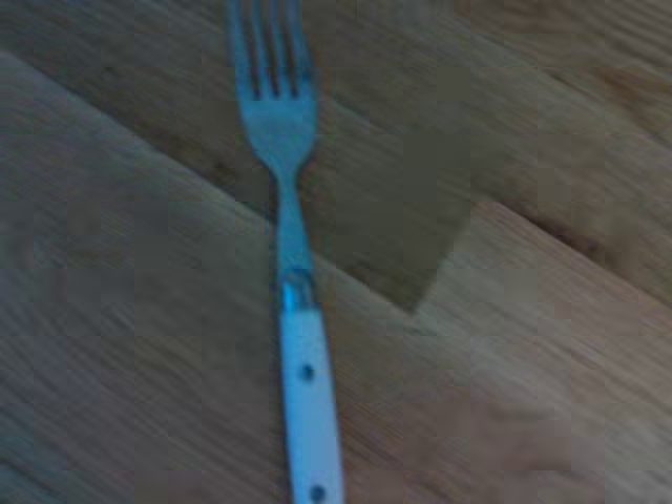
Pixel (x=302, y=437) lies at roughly 20.2 cm from the camera.
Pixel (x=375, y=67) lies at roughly 23.1 cm from the camera.
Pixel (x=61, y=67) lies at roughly 23.0 cm from the camera.
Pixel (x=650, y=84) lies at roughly 23.0 cm from the camera.
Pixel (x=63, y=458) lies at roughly 21.0 cm from the camera.
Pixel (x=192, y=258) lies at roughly 22.0 cm from the camera.
